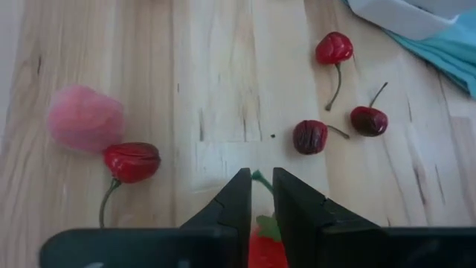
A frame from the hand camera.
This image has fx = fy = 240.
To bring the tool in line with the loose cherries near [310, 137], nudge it right.
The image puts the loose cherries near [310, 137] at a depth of 14 cm.
